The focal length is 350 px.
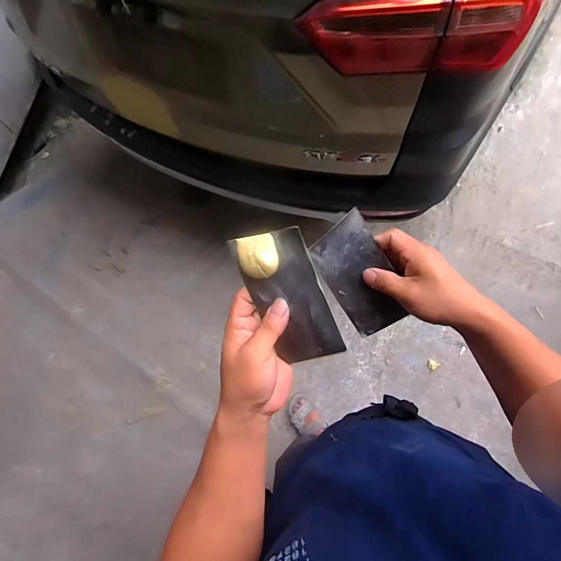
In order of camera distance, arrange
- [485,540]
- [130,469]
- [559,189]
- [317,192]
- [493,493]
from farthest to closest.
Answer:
[559,189] > [130,469] > [317,192] > [493,493] > [485,540]

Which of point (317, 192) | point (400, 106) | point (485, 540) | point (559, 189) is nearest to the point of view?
point (485, 540)

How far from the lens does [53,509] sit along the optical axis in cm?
136.4

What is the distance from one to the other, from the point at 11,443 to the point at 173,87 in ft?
4.74

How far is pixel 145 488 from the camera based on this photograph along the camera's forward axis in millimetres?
1391

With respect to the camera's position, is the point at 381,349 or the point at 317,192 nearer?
the point at 317,192

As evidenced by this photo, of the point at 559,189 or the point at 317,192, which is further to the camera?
the point at 559,189

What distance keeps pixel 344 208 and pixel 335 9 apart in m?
0.56

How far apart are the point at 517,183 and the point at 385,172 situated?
121.8 cm

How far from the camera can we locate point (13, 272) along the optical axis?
164.2 cm

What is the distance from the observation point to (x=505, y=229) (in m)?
1.65

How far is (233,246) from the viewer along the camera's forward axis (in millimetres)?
343

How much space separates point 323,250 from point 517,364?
22.3cm

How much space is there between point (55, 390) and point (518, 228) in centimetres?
216.6

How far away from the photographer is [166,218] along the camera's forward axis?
1792mm

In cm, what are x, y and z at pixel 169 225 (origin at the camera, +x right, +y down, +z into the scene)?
(-55.3, -27.7, 176.2)

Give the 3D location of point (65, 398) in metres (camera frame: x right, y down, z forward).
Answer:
(-0.885, 0.486, 1.454)

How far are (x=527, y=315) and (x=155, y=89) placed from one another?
1.65 m

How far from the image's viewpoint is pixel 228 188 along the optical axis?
116.5 centimetres

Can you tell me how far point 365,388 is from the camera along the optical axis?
138.4 cm

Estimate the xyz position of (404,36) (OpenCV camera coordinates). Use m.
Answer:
(0.204, -0.399, 0.578)

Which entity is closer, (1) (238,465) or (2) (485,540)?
(2) (485,540)

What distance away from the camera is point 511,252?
1.60 metres
